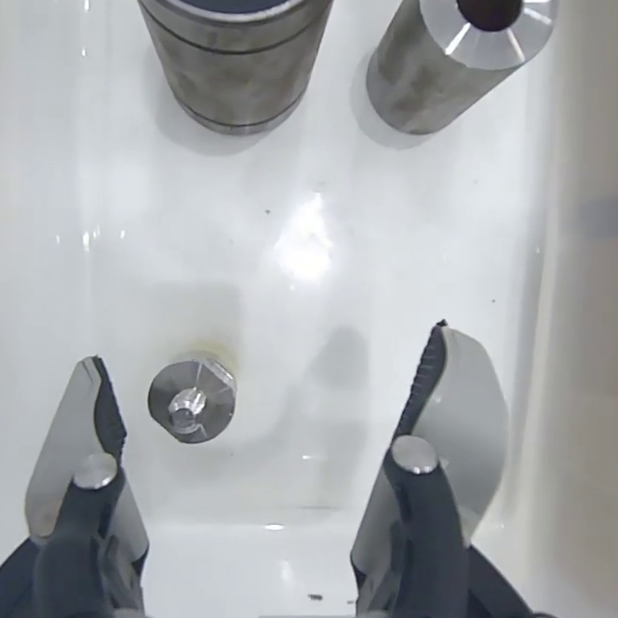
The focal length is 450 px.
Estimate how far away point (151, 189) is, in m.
0.161
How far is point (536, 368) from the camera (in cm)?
17.2
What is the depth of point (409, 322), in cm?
17.1
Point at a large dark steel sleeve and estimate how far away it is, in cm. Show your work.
Position in the image: (475, 14)
Opposite edges: (402, 1), (522, 66)
Apparent size = √((522 - 402)² + (66 - 1)²) = 136 px
True size ≈ 3.6 cm
Distance from the camera = focal length · true size / apparent size = 450 · 3.6 / 136 = 11.9 cm
